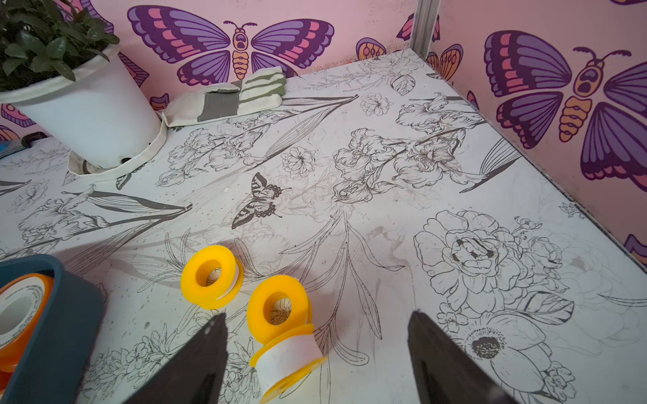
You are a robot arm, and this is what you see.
The sideways correction needed to align the end effector with the yellow-flanged spool seen at x=288, y=357 is 2.2 cm left.
According to the wrist camera, the yellow-flanged spool seen at x=288, y=357 sits relative to the claw's center line at 8.2 cm down.
For the fingers to line up with the yellow spool seen at x=281, y=287, the hand should shift 3.7 cm left.
For the fingers to line up with the tape seen at x=214, y=295, the hand should shift 10.4 cm left.
Moving straight along its axis, the tool tip reaches the level of the tape seen at x=214, y=295 after 9.9 cm.
